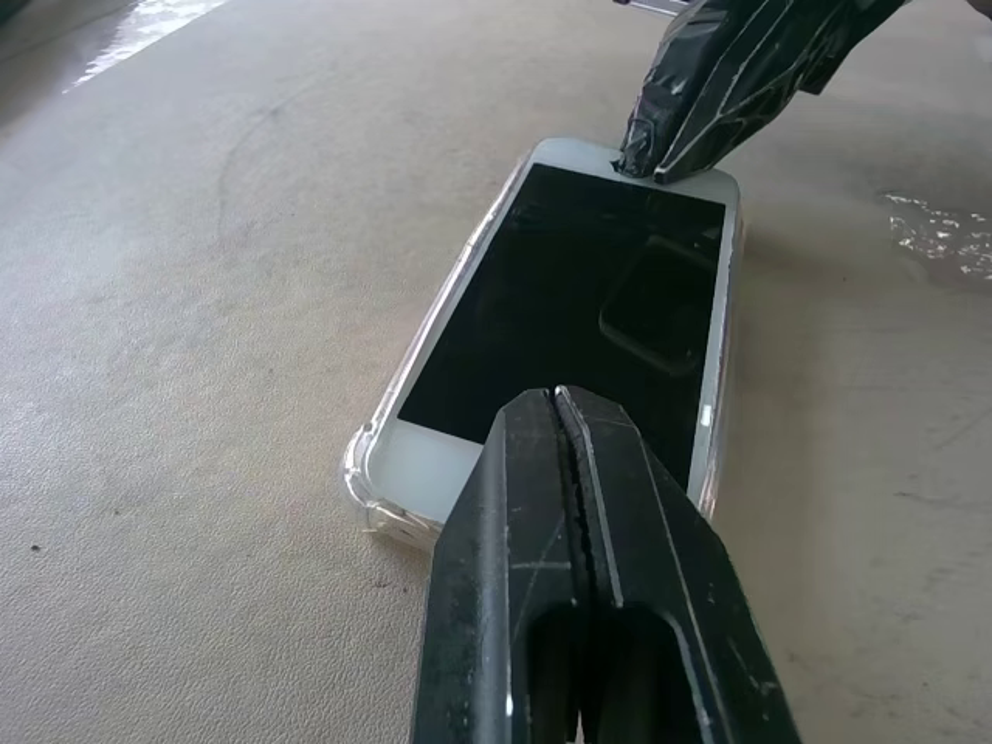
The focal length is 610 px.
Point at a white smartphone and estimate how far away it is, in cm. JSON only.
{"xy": [591, 279], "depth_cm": 14.3}
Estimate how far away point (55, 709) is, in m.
0.090
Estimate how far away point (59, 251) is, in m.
0.158
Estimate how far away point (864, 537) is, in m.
0.118
